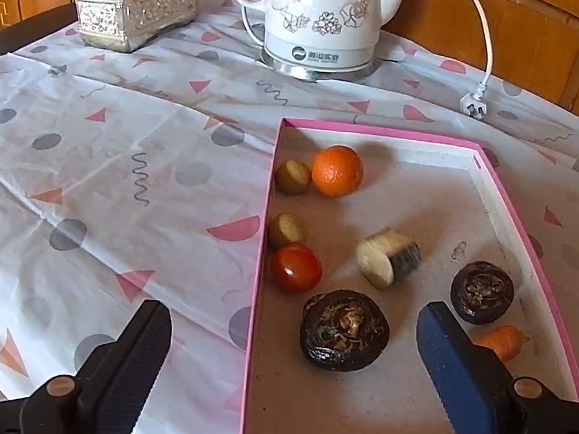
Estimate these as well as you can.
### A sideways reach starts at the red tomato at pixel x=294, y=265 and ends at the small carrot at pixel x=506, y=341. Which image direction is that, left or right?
right

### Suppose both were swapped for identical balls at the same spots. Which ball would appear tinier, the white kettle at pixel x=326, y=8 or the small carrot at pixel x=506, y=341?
the white kettle

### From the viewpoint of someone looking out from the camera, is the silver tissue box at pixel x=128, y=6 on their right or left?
left

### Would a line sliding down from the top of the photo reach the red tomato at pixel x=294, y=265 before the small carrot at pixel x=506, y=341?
yes

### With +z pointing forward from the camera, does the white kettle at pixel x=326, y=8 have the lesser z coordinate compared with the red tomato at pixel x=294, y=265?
no

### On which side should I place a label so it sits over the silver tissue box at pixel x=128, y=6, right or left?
left

